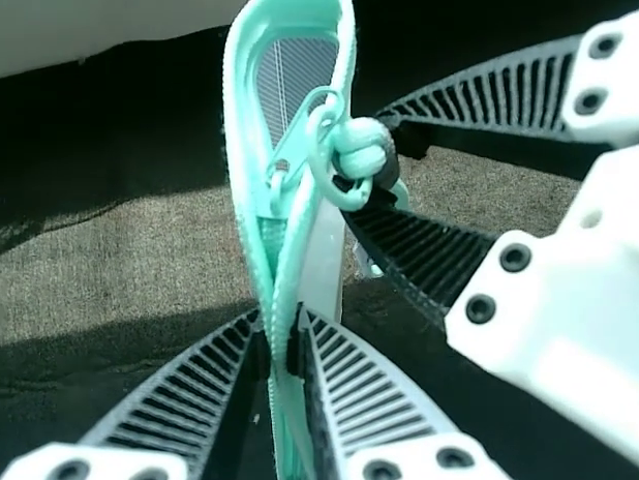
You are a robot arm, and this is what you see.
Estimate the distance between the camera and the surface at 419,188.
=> 34.8cm
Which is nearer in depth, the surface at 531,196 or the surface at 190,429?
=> The surface at 190,429
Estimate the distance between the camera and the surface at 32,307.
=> 36.4cm
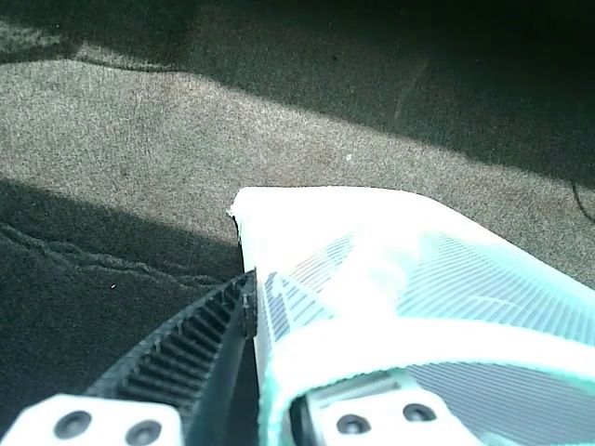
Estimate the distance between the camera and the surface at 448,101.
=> 27.9cm
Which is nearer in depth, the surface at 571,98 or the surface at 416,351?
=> The surface at 416,351
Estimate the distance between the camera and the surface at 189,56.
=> 27.7cm
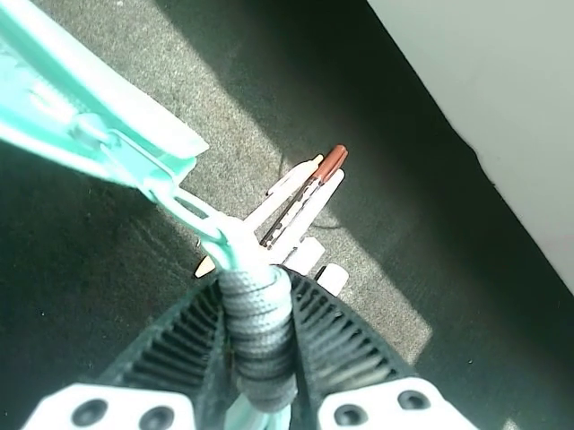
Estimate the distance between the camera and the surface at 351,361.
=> 8.5cm
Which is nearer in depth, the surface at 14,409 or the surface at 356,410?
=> The surface at 356,410
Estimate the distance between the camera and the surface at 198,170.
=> 32.2cm
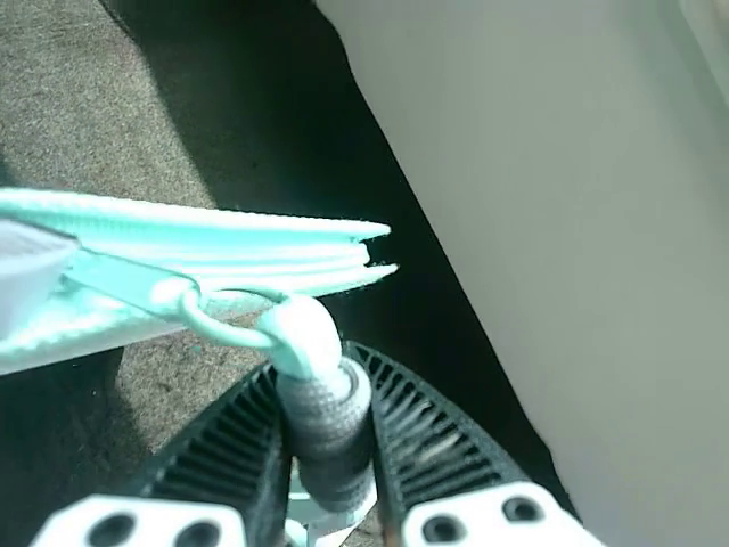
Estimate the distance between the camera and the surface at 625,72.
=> 29.8cm
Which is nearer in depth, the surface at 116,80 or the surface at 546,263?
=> The surface at 116,80
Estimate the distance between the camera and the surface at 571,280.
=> 38.2cm
